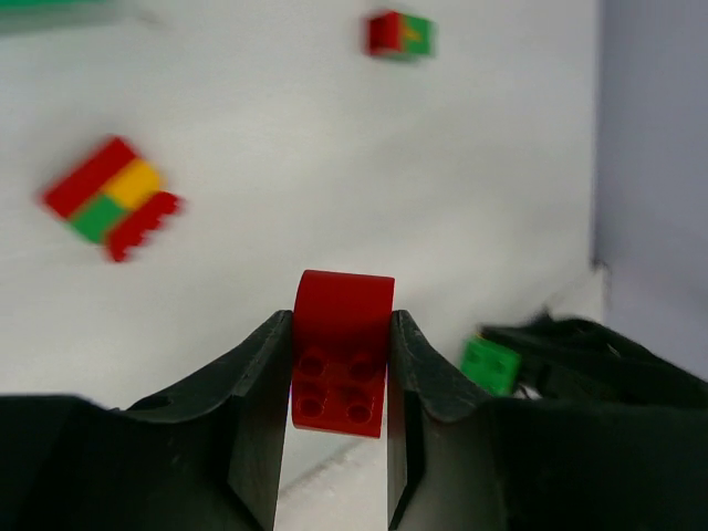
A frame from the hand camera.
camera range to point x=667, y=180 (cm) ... 66
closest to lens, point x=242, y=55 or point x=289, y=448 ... point x=242, y=55
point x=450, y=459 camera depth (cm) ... 5
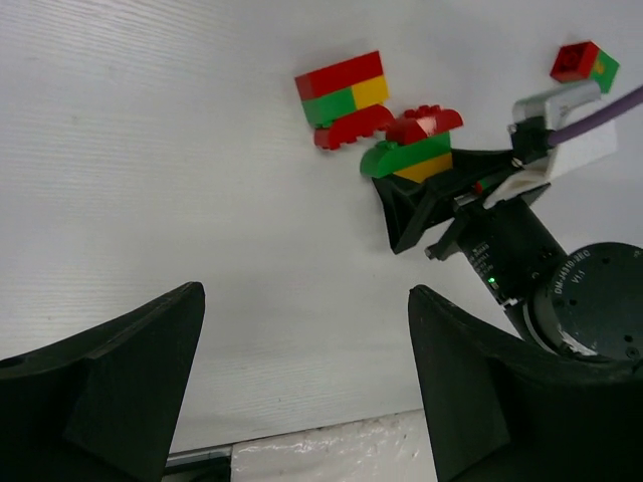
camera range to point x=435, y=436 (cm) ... 11
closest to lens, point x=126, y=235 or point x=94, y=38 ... point x=94, y=38
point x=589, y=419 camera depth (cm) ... 5
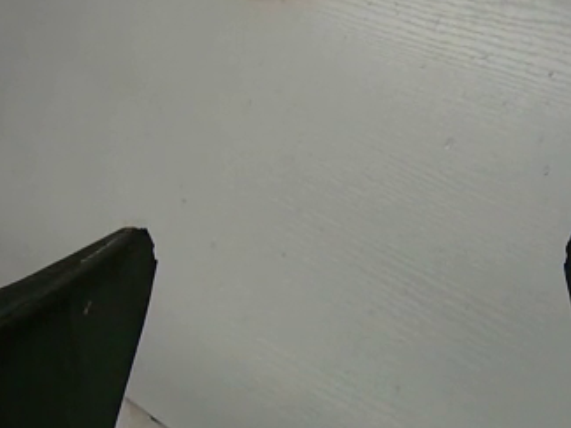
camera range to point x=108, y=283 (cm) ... 13
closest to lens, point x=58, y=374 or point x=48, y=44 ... point x=58, y=374
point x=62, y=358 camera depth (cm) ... 11
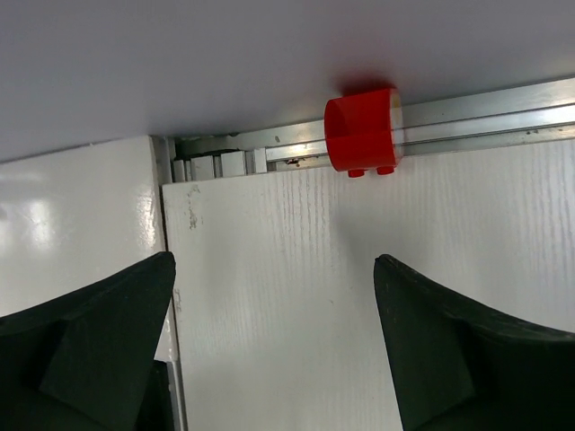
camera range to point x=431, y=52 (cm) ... 15
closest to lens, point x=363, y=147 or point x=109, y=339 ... point x=109, y=339
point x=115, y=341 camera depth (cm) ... 10
